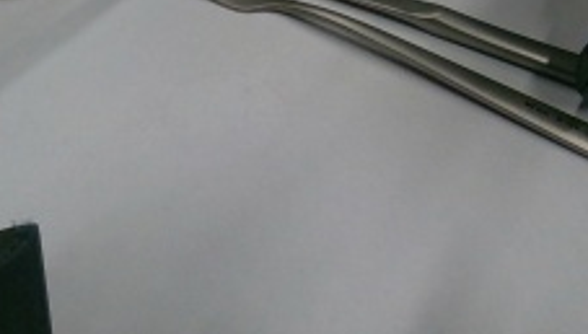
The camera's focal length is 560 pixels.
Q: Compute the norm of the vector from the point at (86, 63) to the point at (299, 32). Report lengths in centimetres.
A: 7.5 cm.
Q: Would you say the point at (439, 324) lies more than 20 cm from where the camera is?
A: No.
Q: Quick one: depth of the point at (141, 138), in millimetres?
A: 168 mm.
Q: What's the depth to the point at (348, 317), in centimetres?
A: 13.9 cm.
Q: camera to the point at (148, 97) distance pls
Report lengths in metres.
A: 0.179 m.
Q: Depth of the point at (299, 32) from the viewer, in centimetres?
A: 20.8 cm.
